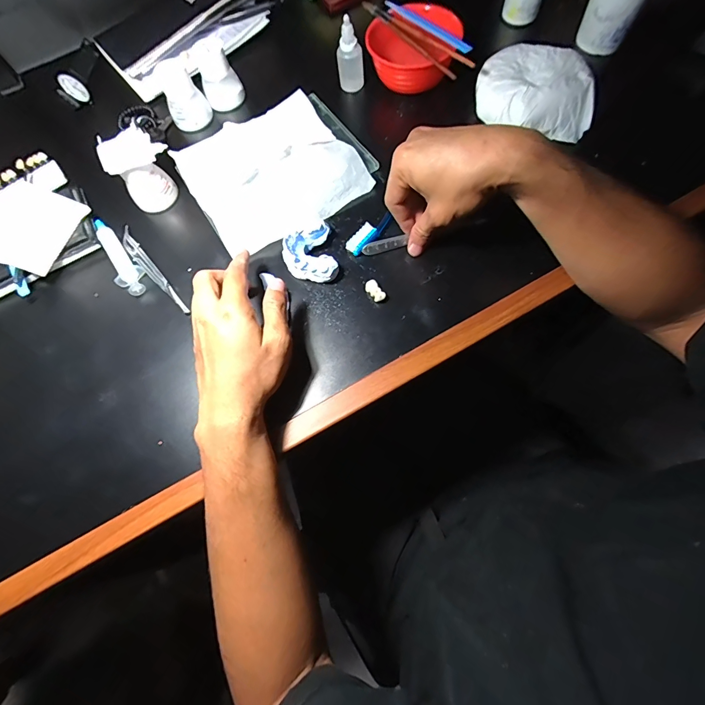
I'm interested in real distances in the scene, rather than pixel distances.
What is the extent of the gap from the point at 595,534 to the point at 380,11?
591 mm

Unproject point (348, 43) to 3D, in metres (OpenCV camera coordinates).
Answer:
(-0.005, -0.364, 0.435)

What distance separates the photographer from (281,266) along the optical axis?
397 mm

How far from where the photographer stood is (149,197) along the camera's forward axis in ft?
1.395

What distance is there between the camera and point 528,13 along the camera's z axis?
1.538 feet

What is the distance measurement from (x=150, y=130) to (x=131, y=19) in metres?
0.200

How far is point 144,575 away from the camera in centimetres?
98.3

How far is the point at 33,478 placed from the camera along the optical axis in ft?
1.137

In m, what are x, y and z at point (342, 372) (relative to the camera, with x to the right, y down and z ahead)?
(-0.010, 0.019, 0.354)

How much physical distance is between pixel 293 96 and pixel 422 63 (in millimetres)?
156

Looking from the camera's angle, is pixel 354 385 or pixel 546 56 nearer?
pixel 354 385

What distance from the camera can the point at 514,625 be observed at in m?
0.225

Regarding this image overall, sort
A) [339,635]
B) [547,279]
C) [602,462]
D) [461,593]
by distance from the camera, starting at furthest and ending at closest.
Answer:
[339,635] → [602,462] → [547,279] → [461,593]

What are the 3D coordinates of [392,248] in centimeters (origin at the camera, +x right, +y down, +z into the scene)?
(4.2, -11.1, 39.2)

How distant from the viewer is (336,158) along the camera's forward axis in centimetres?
42.1

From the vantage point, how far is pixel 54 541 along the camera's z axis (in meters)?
0.320

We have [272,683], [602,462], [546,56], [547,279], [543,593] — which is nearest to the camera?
[543,593]

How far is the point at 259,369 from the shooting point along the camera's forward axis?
0.303m

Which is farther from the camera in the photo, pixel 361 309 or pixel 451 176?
pixel 361 309

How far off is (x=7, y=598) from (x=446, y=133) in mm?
529

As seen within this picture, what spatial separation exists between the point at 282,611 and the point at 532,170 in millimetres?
385

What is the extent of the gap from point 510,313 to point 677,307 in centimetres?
13.8
